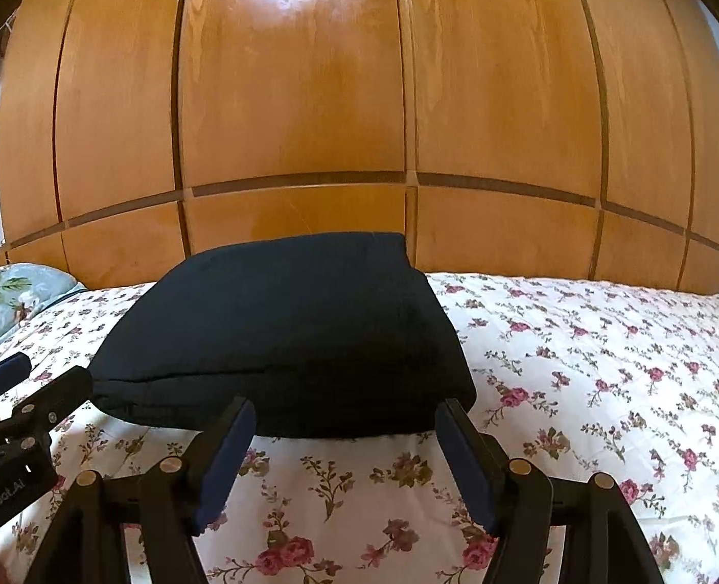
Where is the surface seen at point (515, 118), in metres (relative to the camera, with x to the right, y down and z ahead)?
(0.264, -0.296, 0.422)

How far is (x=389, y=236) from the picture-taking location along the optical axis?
0.337m

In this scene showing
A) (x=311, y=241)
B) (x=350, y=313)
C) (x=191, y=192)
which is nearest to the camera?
(x=350, y=313)

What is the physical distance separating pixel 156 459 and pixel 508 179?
58.0cm

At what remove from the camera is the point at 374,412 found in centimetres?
18.7

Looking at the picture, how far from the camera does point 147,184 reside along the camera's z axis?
1.511 feet

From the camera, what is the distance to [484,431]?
186mm

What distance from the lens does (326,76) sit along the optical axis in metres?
0.405

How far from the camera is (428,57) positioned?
39.0 cm

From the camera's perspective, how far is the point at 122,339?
206 millimetres

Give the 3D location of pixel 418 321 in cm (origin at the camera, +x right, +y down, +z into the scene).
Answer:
(4.2, 2.0, 21.9)

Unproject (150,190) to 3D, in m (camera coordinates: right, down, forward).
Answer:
(-0.383, -0.195, 0.466)

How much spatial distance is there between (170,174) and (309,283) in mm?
401

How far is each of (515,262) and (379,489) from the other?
0.486m

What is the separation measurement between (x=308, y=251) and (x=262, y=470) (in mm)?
218

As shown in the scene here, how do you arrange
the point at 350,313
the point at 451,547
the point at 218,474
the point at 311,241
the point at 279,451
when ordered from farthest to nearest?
1. the point at 311,241
2. the point at 350,313
3. the point at 279,451
4. the point at 451,547
5. the point at 218,474

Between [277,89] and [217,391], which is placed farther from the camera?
[277,89]

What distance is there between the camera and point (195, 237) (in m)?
0.505

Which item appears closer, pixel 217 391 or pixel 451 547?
pixel 451 547

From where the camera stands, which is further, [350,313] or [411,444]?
[350,313]

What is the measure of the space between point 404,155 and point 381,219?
4.40 inches

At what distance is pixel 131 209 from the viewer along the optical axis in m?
0.477

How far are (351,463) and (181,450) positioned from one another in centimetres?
11.5
